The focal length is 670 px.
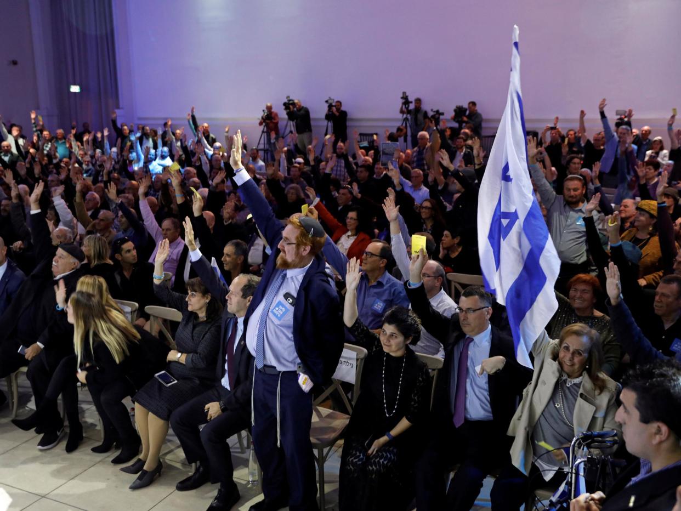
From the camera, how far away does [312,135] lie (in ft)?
47.9

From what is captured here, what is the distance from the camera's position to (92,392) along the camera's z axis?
4.11m

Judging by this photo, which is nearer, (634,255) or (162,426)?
(162,426)

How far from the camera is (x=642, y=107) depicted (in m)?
11.0

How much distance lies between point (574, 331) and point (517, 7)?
10.4 meters

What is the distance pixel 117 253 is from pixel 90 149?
861 centimetres

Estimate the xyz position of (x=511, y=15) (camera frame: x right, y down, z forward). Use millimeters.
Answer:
(3096, -4334, 12023)

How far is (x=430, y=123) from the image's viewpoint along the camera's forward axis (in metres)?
11.5

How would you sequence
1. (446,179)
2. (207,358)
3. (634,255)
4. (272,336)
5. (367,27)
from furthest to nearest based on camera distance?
(367,27), (446,179), (634,255), (207,358), (272,336)

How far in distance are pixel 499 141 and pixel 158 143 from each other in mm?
10912

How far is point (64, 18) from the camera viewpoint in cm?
1820

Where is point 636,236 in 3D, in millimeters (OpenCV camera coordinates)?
(2197, -140, 4941)

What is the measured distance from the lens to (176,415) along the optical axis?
3727 millimetres

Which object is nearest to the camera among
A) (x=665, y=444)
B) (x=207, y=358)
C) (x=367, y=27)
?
(x=665, y=444)

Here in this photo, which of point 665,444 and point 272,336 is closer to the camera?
point 665,444

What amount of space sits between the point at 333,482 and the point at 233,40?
45.0 feet

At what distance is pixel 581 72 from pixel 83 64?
13.3 meters

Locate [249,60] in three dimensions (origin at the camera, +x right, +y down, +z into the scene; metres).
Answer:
(-2.12, -4.57, 15.56)

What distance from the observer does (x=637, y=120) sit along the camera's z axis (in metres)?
11.0

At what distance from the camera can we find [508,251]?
2934mm

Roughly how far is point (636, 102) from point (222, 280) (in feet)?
31.0

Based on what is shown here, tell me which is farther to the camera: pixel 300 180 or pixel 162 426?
pixel 300 180

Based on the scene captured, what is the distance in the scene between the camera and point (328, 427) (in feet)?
11.8
